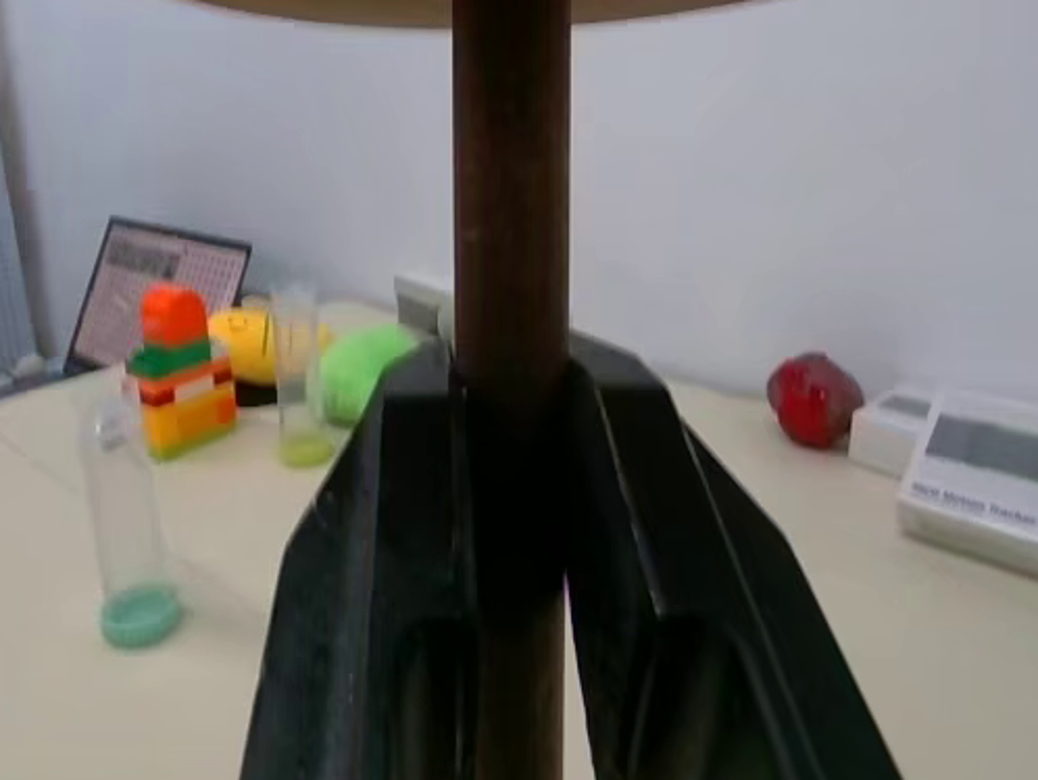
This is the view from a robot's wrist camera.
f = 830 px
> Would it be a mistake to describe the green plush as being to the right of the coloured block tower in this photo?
no
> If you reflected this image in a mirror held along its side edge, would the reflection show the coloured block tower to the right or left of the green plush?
right
